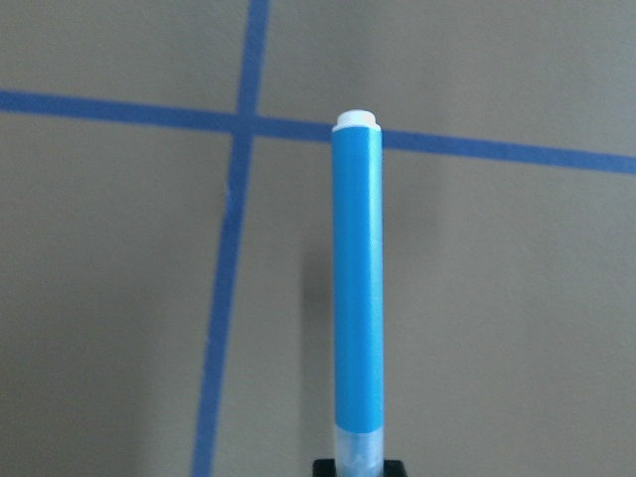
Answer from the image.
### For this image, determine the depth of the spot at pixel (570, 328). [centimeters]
26.0 cm

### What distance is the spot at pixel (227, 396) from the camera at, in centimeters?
23.9 cm

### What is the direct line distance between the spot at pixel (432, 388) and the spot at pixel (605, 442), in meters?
0.115 m

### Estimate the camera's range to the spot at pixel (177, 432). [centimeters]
23.6 cm

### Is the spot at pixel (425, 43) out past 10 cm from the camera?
yes

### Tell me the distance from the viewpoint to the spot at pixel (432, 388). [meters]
0.250 m

